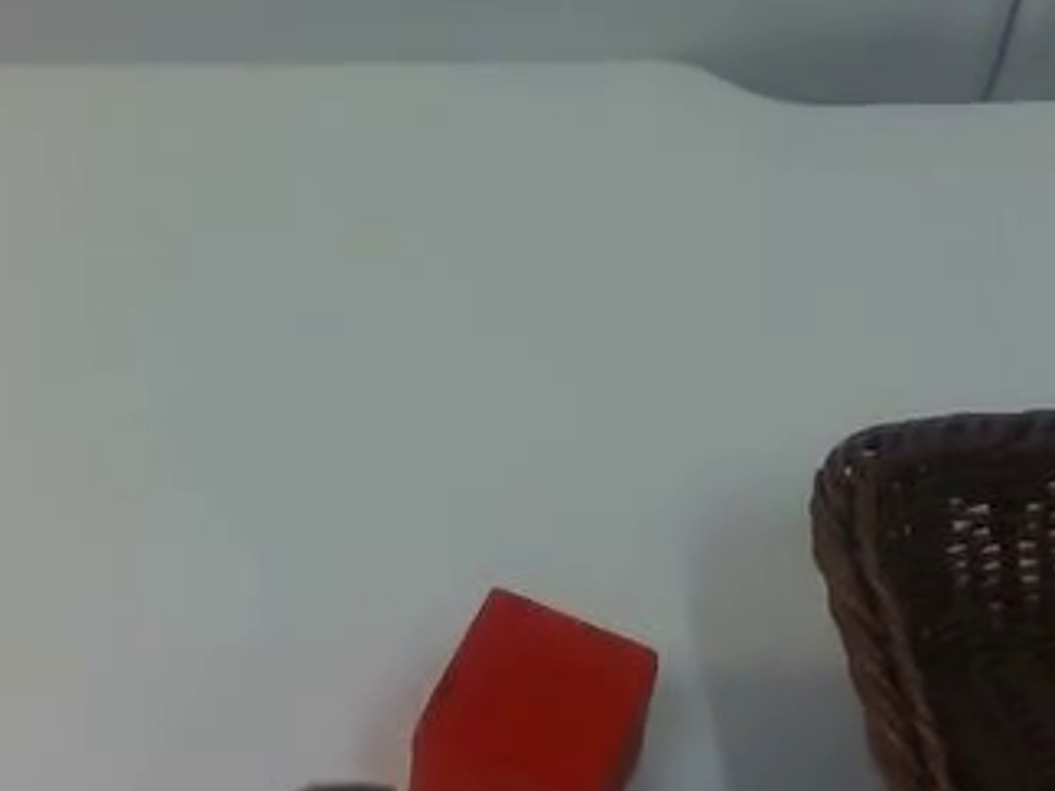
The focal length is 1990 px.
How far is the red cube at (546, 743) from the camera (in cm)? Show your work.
Actual size ≈ 5.4 cm
Opposite edges: (434, 694), (628, 780)
Size in pixels = sqrt((628 - 434)^2 + (780 - 694)^2) = 212 px
Distance = focal length * actual size / size in pixels = 1990 * 5.4 / 212 = 50.7 cm
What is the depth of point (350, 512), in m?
0.603
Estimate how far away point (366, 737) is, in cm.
54.8
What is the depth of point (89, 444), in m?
0.615
